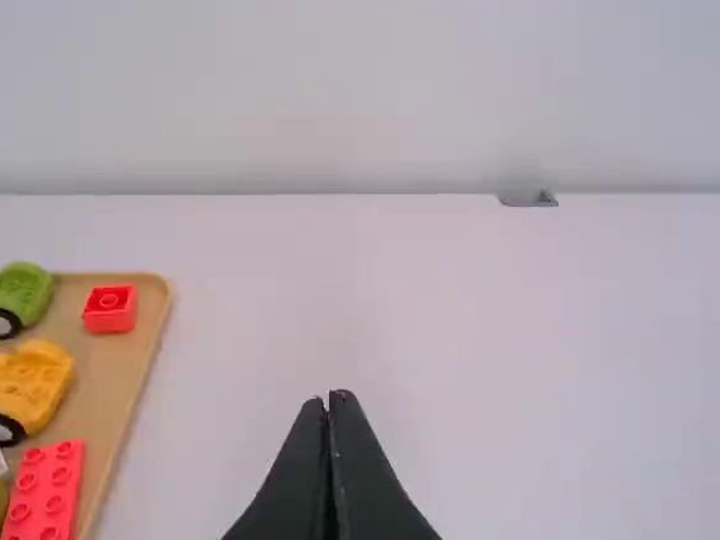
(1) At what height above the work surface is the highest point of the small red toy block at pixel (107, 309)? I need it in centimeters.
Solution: It reaches 2.7 centimeters.
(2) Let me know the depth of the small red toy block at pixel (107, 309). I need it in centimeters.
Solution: 36.2 centimeters.
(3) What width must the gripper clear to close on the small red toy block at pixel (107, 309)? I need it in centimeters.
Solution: Probably around 3.8 centimeters.
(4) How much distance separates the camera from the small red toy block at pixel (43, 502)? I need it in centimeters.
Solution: It's 24.6 centimeters away.
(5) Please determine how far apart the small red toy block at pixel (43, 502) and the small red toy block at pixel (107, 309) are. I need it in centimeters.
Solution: Roughly 14.3 centimeters.
